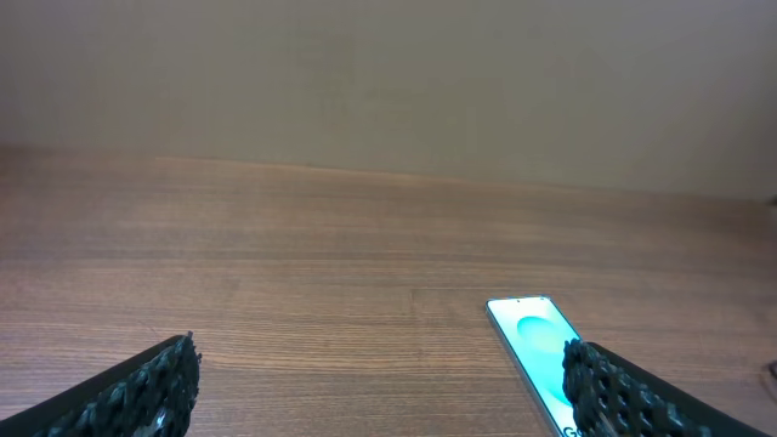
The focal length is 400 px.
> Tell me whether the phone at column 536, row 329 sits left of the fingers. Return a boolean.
false
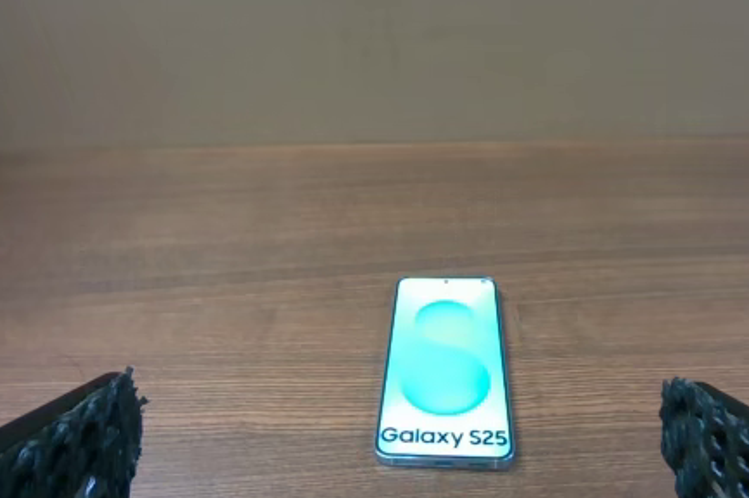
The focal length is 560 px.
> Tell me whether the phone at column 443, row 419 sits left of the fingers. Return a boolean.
false
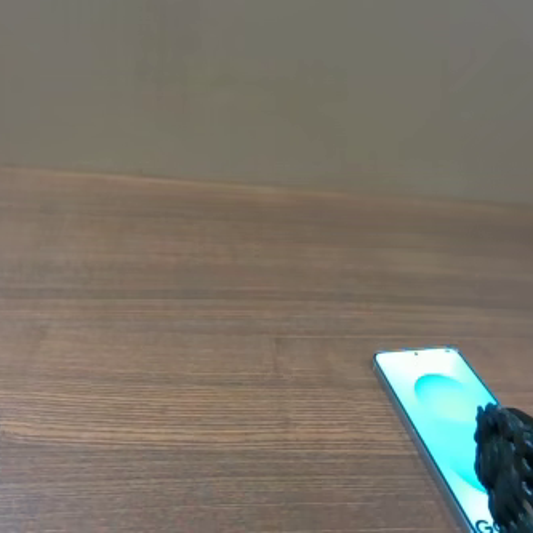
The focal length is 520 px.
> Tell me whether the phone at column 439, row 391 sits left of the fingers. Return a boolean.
false
